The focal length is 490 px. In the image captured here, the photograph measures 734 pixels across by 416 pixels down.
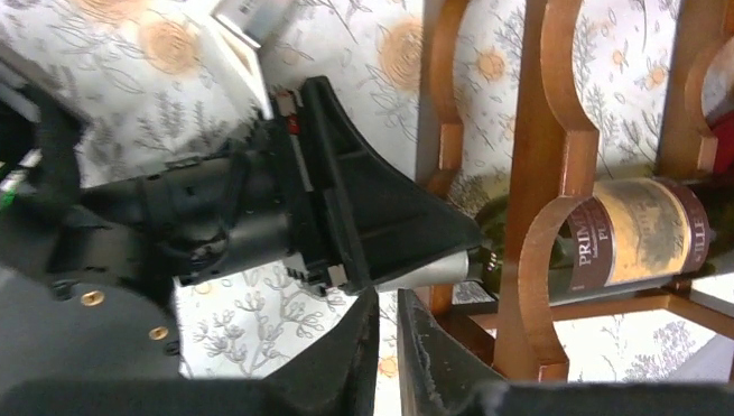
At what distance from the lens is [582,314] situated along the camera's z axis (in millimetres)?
345

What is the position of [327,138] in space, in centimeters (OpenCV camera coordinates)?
(-1.8, -3.2, 22.6)

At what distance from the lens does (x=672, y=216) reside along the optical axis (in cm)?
28.4

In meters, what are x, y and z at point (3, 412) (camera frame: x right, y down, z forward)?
(-0.025, 0.014, 0.033)

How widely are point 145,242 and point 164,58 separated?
140 millimetres

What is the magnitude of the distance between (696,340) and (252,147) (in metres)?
0.439

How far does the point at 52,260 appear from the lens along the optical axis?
0.471 feet

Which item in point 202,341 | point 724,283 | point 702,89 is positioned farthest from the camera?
point 724,283

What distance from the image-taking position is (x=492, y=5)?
0.322 metres

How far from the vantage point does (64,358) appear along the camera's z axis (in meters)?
0.141

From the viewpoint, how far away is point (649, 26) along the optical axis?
35.9 centimetres

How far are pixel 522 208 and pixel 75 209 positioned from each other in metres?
0.173

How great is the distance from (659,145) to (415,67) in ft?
0.713

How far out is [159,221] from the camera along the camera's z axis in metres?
0.208

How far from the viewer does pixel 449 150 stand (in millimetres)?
284

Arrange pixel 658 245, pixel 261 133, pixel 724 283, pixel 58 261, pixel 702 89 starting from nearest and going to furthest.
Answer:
pixel 58 261
pixel 261 133
pixel 658 245
pixel 702 89
pixel 724 283

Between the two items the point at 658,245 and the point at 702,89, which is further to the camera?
the point at 702,89

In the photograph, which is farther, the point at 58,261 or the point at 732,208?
the point at 732,208

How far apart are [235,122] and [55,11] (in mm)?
101

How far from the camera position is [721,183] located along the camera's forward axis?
319mm

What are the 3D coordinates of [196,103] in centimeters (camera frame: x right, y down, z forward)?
(-9.6, -5.9, 28.4)

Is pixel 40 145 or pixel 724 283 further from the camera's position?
pixel 724 283

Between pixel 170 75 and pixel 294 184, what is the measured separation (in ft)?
0.372
